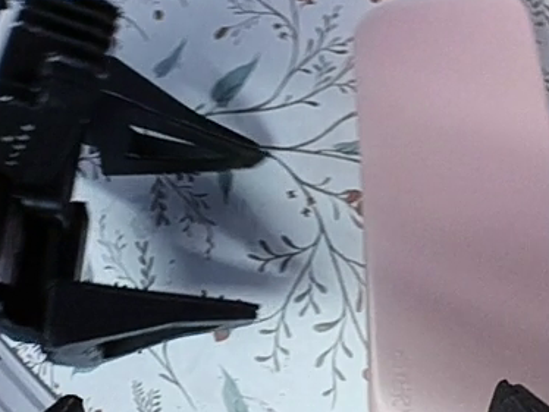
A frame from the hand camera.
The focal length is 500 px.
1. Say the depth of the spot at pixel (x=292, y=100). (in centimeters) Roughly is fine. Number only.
22
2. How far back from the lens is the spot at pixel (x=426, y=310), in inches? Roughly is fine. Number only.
6
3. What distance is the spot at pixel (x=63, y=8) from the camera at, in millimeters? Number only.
101
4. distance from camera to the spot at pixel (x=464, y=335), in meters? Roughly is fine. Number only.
0.15
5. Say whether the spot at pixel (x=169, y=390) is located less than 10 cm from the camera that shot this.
no
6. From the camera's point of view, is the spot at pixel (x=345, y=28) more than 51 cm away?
no
